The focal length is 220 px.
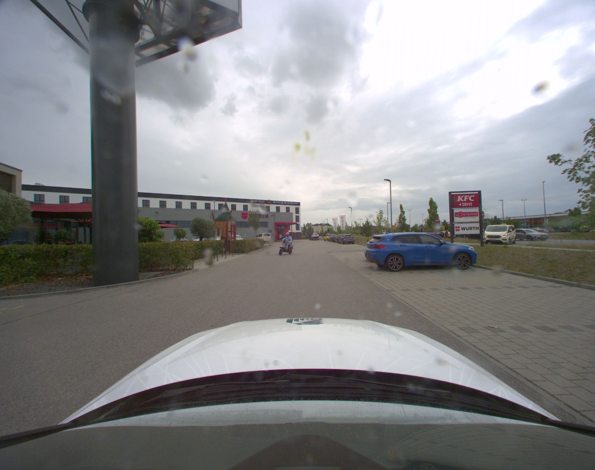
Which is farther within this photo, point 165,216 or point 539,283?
point 165,216

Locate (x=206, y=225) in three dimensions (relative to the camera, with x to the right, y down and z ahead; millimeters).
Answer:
(-6960, -567, 16270)

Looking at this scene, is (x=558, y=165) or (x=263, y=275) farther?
(x=558, y=165)

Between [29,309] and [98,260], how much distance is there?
176 inches

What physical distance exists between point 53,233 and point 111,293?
15.4m

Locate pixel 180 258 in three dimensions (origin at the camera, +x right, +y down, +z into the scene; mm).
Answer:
(-4890, 978, 8988)

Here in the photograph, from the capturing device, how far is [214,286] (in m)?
6.42

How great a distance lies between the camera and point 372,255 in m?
9.23

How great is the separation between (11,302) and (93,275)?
6.41 feet

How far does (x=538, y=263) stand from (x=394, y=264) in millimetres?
10129

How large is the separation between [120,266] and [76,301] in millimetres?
2292

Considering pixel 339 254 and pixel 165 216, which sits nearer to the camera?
pixel 339 254

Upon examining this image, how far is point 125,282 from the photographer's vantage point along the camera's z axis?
293 inches

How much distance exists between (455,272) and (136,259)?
452 inches

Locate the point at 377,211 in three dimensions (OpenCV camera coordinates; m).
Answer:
(12.00, -3.38, 35.13)

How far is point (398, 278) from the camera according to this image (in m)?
7.25

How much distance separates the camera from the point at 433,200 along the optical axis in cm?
3530

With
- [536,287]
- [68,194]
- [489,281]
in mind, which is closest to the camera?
[536,287]

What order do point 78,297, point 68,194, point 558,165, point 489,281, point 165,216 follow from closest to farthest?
point 78,297 → point 489,281 → point 558,165 → point 165,216 → point 68,194

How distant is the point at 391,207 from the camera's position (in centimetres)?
1939

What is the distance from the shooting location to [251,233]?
47.5 meters

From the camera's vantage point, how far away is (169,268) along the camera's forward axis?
933 centimetres

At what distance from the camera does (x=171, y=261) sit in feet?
30.2
